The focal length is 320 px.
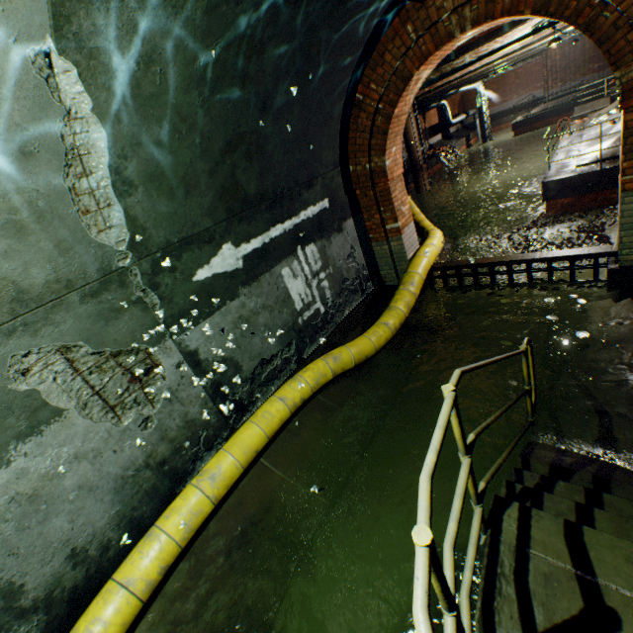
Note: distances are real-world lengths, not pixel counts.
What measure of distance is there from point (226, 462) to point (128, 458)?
105 cm

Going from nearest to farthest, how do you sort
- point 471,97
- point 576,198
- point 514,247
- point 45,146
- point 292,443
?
point 45,146
point 292,443
point 576,198
point 514,247
point 471,97

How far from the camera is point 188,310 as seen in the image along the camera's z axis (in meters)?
3.82

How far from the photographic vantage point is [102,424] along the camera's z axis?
3.14 m

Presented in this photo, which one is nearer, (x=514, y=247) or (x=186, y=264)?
(x=186, y=264)

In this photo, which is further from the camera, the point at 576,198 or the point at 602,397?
the point at 576,198

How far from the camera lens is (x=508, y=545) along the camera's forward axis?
198cm

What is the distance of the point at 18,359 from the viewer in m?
2.62

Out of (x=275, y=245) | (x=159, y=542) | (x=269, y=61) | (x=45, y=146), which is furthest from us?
(x=275, y=245)

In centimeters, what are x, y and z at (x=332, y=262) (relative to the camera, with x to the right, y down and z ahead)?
(30, -100, 589)

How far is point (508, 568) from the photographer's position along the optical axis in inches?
74.5

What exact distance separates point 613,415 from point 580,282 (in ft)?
9.81

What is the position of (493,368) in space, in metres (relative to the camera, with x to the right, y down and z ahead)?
(2.58, 0.76, 4.63)

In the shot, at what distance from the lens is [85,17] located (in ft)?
6.39

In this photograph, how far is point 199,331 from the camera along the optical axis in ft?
12.9

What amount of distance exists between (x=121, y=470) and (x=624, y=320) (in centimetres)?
632

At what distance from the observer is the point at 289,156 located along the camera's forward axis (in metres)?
4.66

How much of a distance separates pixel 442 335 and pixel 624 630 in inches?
174

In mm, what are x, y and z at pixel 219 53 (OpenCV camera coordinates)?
(-880, -2371, 2857)

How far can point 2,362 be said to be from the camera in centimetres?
253

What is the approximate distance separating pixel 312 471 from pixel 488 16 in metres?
6.22

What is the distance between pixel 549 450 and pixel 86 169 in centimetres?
492
